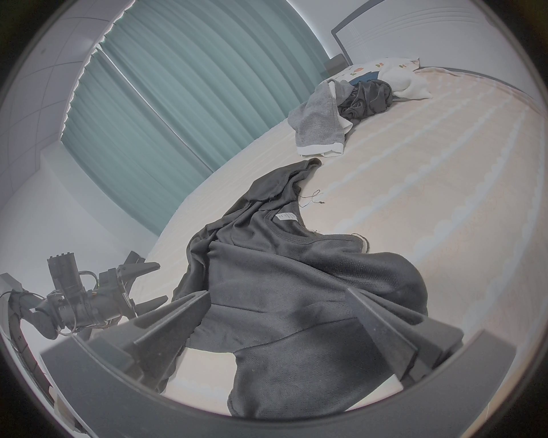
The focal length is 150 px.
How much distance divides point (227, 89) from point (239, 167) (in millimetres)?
1045

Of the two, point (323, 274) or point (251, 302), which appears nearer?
point (323, 274)

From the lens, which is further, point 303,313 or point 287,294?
point 287,294

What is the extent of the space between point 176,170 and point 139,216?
118.6 centimetres

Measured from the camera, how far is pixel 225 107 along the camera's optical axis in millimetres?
1186

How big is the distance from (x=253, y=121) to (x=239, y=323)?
1594 millimetres

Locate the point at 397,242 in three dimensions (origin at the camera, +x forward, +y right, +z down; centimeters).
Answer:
(11.8, 12.1, 2.3)

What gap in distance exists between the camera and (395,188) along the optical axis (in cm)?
15.1

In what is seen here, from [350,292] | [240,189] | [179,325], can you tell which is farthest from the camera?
[240,189]

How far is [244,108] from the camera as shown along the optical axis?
1210 millimetres

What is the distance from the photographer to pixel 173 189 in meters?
1.687

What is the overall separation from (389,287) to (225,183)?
69.0cm

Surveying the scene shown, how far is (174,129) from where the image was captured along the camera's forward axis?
1.231 metres

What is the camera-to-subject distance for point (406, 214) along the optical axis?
0.414 ft

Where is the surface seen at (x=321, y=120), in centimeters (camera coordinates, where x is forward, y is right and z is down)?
(28.3, 10.8, -21.8)

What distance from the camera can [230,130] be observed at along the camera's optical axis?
133.5cm

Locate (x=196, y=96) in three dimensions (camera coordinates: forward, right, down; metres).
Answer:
(1.069, -0.741, -1.175)

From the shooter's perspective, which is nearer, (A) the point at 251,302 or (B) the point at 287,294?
(B) the point at 287,294

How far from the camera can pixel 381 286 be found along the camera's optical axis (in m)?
0.093

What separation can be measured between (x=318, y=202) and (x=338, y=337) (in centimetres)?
17.6

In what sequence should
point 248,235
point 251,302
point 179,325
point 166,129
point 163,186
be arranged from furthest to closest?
point 163,186, point 166,129, point 248,235, point 251,302, point 179,325

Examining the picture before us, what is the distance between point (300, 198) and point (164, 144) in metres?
1.831

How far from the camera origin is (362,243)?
0.138 meters
